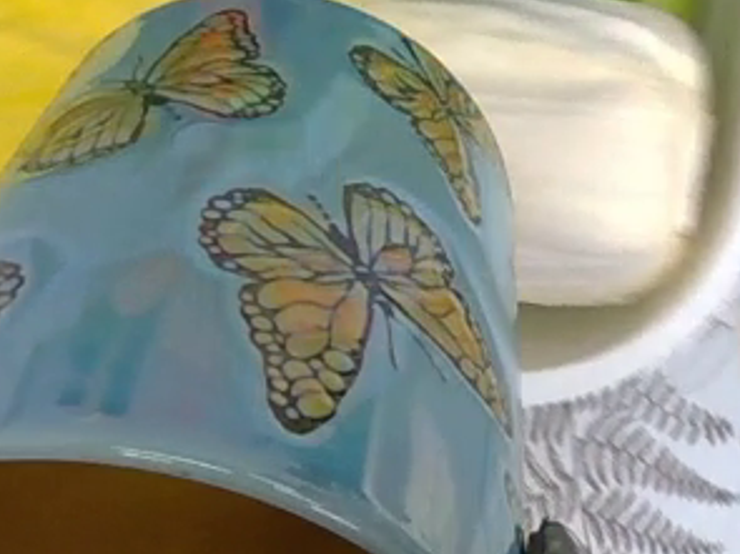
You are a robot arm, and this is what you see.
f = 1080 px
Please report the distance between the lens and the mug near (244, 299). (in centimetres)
About 11.5 centimeters.

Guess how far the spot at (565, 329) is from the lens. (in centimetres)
About 25.9 centimeters.

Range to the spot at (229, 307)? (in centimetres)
About 11.3 centimeters.

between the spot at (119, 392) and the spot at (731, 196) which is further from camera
The spot at (731, 196).

